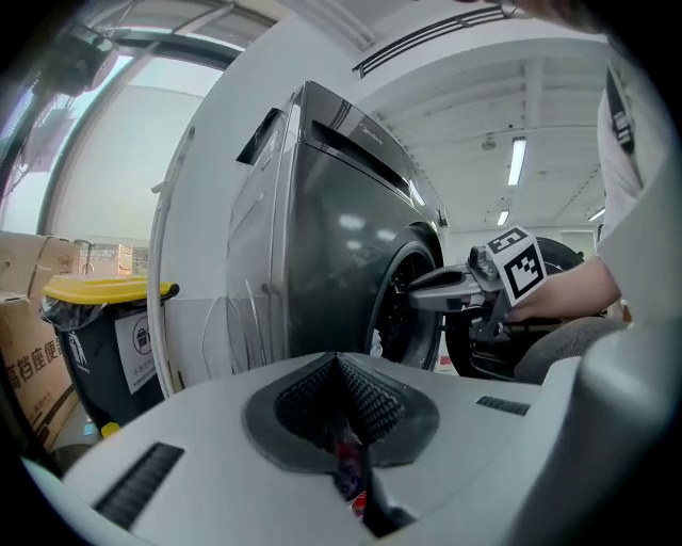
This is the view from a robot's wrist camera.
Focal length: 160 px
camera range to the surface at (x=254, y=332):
0.185 m
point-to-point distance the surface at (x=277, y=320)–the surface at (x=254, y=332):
0.090 m
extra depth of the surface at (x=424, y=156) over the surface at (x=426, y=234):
1.820 m
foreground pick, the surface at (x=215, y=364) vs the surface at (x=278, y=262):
the surface at (x=278, y=262)
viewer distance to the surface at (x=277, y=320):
0.125 m
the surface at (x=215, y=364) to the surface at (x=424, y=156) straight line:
3.374 m
